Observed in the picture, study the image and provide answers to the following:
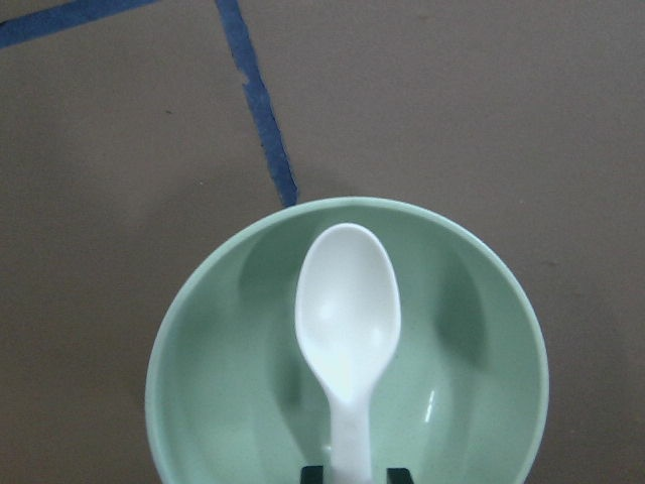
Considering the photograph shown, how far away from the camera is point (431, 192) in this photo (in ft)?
0.684

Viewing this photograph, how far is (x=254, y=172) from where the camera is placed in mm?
201

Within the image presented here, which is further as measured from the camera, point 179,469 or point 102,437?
point 102,437

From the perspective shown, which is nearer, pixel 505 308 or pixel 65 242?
pixel 505 308

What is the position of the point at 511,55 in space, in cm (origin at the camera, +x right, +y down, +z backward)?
(8.3, -8.4, -20.7)

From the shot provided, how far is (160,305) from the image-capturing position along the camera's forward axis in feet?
0.659

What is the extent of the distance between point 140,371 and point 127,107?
11.2cm

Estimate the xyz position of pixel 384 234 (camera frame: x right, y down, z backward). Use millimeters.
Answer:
(23, -4, -173)

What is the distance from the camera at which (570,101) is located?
0.692 ft

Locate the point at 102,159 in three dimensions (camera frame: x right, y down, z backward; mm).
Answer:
(-92, -35, -195)

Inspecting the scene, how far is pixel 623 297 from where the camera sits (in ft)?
0.723

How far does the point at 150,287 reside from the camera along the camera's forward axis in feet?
0.657

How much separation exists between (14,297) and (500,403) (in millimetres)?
200

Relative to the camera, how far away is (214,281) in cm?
16.1

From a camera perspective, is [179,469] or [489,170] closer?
[179,469]

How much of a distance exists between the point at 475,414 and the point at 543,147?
0.121 meters

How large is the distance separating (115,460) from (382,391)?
0.120 m

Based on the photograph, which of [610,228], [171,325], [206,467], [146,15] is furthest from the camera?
[610,228]

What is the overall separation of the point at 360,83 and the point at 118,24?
103 mm

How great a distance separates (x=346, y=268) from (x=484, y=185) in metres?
0.089

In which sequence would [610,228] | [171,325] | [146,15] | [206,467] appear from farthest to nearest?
[610,228], [146,15], [206,467], [171,325]

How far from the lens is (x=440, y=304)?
0.626 ft

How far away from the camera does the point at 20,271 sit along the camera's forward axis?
19.5 centimetres
